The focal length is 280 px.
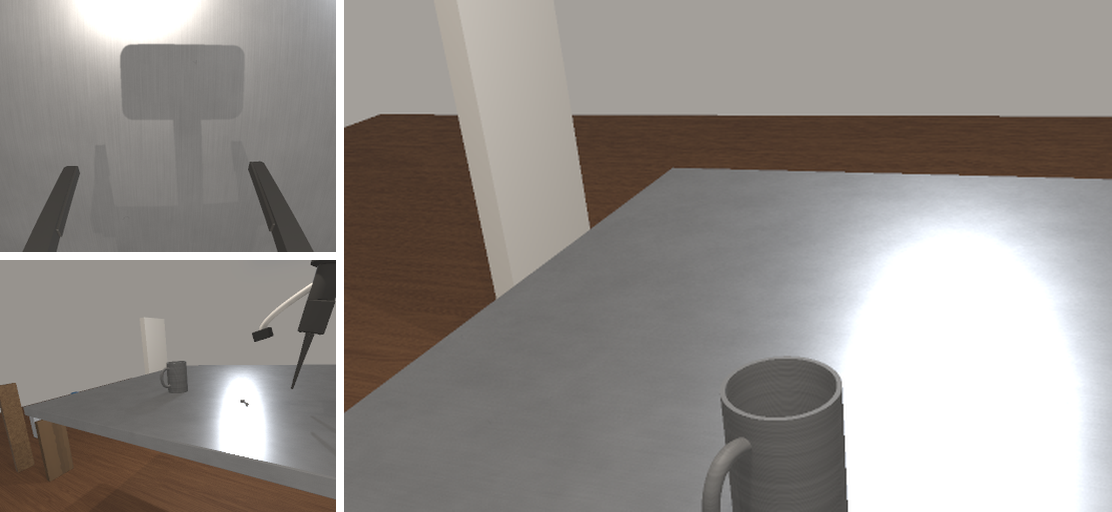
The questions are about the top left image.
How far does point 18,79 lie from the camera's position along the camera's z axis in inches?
6.17

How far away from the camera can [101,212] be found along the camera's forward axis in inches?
7.64

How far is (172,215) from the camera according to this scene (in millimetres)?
197

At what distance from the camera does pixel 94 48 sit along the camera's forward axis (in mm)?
152

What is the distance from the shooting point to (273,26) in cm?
15.1

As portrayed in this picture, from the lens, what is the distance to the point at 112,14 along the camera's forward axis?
0.146 m

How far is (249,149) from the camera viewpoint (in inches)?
7.09

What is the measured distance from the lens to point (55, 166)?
179 millimetres

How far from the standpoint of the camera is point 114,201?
190 millimetres
